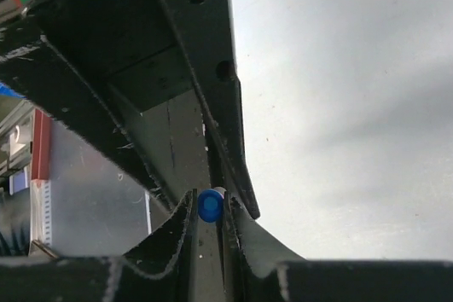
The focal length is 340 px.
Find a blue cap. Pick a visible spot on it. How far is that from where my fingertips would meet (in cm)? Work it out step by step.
Where the fingertips would meet: pixel (211, 197), depth ≈ 14.9 cm
Blue cap: pixel (209, 200), depth ≈ 13.6 cm
Ahead = object depth − fingertip depth = 13.6 − 14.9 = -1.3 cm
Right of the fingertips ≈ -0.1 cm
Down from the fingertips ≈ -0.1 cm
Total distance = √(ahead² + right² + down²) = √((-1.3)² + (-0.1)² + (-0.1)²) = 1.3 cm
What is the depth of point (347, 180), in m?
0.29
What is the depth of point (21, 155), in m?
0.80
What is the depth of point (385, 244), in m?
0.27
